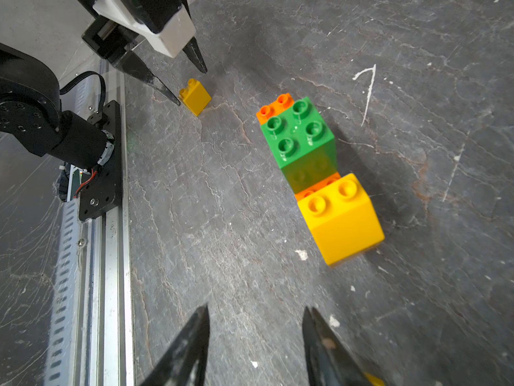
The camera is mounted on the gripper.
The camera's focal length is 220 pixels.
How far left or right should I steer the arm to line up with the yellow brick near <341, 217> (cm)? Use signs: + is right.
4.0
How far does the arm still need to advance before the fingertips are even with the yellow brick near <341, 217> (cm)?
2.9
After a 12 cm push forward along its pointing axis, is the end effector still shy of the green brick near <299, 137>? True or false?
false
